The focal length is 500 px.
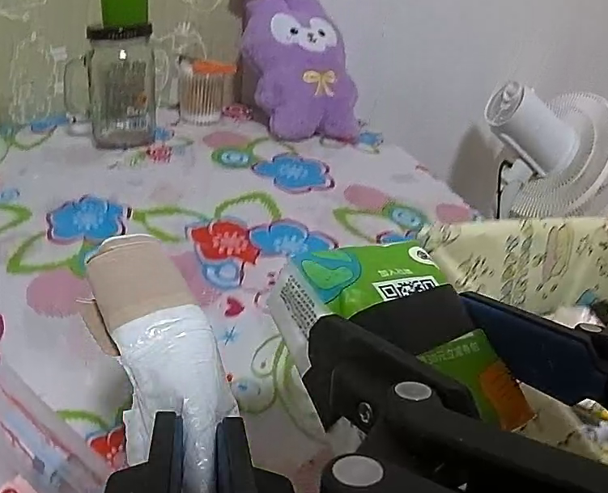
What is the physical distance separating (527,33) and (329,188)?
655mm

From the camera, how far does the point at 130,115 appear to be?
50.3 cm

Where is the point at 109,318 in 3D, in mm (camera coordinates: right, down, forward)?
(-55, 20, 134)

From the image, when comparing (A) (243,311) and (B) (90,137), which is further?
(B) (90,137)

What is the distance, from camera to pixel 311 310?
136 millimetres

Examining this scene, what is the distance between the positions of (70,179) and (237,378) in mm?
299

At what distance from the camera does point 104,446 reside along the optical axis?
0.734ft

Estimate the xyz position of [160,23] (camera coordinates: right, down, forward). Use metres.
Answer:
(-0.174, -0.302, 0.596)

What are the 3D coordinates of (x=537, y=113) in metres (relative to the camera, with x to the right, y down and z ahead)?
(0.385, -0.217, 0.725)

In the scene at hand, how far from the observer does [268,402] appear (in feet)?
0.88

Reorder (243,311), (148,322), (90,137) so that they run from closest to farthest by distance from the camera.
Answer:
(148,322) → (243,311) → (90,137)

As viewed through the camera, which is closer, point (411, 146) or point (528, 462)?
point (528, 462)

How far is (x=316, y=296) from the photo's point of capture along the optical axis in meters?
0.14

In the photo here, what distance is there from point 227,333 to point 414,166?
36.9cm

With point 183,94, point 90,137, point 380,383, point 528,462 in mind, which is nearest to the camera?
point 528,462

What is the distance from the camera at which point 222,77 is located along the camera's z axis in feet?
1.94

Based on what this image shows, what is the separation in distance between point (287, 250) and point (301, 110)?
25.2cm

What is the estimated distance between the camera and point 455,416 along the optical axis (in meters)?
0.08

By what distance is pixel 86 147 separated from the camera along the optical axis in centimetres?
52.3

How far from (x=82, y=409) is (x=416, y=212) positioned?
0.36 meters

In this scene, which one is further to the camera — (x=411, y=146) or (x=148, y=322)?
(x=411, y=146)

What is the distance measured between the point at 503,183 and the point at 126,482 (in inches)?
32.53

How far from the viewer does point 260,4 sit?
0.60 m
